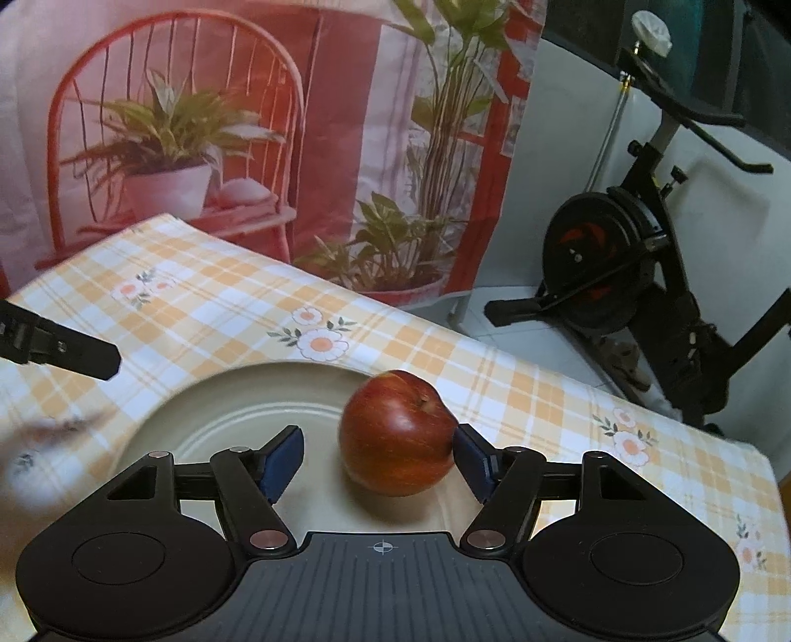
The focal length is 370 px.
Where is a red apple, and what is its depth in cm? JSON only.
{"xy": [398, 432], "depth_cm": 14.8}
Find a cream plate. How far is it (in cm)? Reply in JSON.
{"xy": [223, 420], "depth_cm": 20.7}
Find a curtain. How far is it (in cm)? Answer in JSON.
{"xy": [246, 147], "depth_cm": 48.2}
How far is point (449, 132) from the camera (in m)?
0.627
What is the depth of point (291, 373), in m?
0.226
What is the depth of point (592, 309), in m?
1.067
